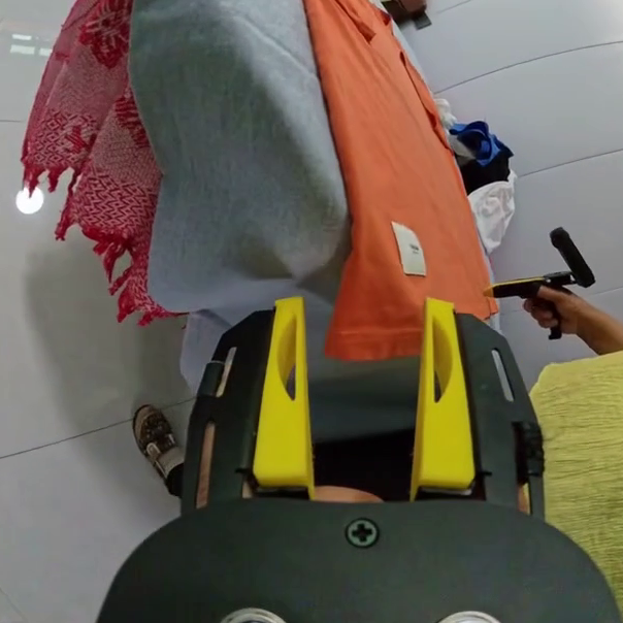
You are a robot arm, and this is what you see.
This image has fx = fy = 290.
What's the distance from my viewpoint to point (336, 195)? Give it in mm.
152

Camera distance of point (321, 68)? Give it in mm.
172

What distance is point (161, 92) from the camera at? Give it in mm.
134

How far apart, point to point, are point (336, 195) and point (254, 139)? Give it in mm.
55

Quick one: depth of point (546, 94)? Give it in mm.
818

Estimate the camera's range to point (254, 139). Give it in mm.
141

Distance of point (173, 334) from camera < 440 mm? (yes/no)
No

Tell me how far into the scene point (455, 480) sits, measured from the camera. Give it in mm.
57

